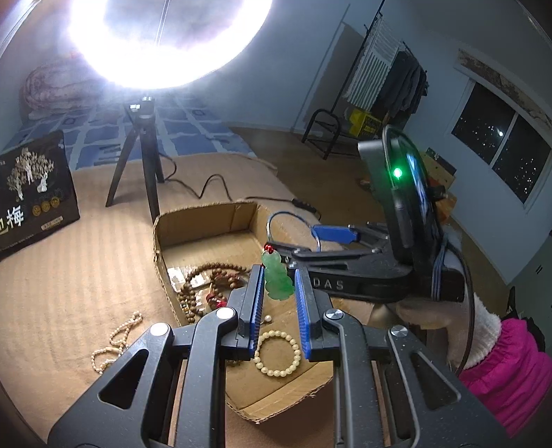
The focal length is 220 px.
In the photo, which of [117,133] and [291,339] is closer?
[291,339]

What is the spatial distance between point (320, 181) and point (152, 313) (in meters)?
1.372

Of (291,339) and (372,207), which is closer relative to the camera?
(291,339)

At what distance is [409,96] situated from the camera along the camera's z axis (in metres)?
1.609

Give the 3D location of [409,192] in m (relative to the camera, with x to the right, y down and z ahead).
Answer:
(0.077, -0.018, 0.106)

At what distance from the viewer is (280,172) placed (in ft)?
4.473

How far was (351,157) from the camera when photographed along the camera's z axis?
2.128 m

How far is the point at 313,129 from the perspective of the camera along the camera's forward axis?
2137 mm

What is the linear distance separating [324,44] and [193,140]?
177.6cm

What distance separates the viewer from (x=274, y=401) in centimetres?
17.0

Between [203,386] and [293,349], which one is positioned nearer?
[203,386]

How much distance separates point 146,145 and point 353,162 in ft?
6.859

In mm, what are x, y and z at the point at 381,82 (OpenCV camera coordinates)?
(1028, -1377, 1582)

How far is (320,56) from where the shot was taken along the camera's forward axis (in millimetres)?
1527

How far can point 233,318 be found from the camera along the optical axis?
77 mm

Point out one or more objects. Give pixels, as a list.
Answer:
- pearl strand (115, 341)
- green jade pendant (276, 279)

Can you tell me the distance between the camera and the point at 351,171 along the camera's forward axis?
1821 mm

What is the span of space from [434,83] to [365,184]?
2.132 metres
